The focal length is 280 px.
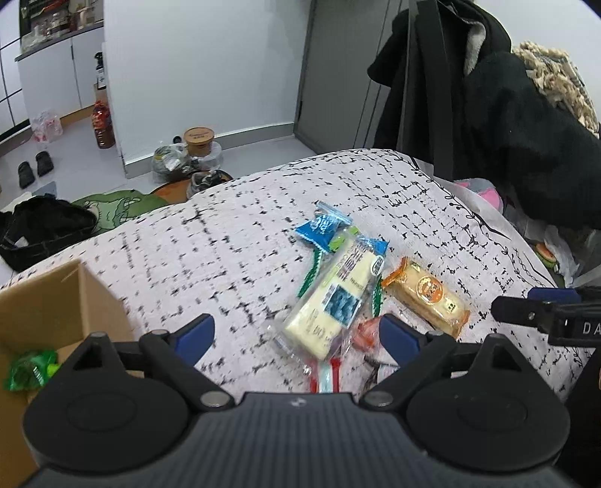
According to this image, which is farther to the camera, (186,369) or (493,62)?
(493,62)

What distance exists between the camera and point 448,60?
0.329 m

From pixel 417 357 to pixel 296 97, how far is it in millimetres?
1519

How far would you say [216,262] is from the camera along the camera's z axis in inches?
11.74

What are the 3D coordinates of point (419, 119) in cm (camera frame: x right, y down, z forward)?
(22.9, -24.8, 44.9)

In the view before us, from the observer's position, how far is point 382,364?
21.4cm

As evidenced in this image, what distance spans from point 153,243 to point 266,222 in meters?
0.140

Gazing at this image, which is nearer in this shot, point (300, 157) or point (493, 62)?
point (493, 62)

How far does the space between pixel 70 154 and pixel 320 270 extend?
5.886 ft

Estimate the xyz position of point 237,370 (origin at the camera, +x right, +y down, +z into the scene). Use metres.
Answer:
(-0.053, 0.105, 0.225)

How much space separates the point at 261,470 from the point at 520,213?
0.563 m

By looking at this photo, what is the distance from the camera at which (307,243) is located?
319 mm

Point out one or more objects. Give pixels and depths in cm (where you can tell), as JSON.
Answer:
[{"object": "green foil packet", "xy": [30, 369]}, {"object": "blue label", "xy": [334, 297], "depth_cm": 22.7}, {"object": "open brown cardboard box", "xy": [45, 300]}]

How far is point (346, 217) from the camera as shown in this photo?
0.329 m

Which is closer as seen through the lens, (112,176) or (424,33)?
(424,33)

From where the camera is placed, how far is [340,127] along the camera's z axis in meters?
1.191

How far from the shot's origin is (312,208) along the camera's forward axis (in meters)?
0.354

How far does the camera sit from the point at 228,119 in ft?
4.038
